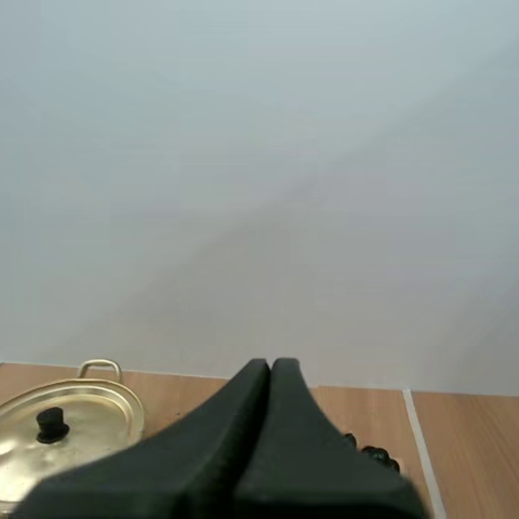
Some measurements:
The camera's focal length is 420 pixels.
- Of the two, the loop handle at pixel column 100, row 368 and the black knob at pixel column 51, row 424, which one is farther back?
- the loop handle
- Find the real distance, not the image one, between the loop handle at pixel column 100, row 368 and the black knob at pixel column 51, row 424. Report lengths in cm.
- 23.2 centimetres
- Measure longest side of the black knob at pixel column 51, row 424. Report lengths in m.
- 0.034 metres
